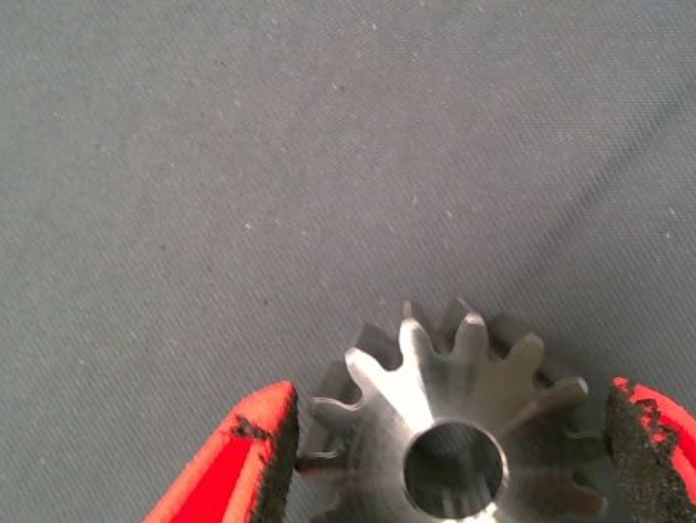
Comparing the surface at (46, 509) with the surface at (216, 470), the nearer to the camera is the surface at (216, 470).
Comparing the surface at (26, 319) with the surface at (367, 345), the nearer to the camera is the surface at (367, 345).
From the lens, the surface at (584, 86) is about 11.3 centimeters away.
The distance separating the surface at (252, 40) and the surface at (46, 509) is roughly 10.5 centimeters.
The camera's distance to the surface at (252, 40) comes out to 11.8 centimeters.
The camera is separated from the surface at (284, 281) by 12.4 centimeters.
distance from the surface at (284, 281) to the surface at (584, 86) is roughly 7.3 centimeters
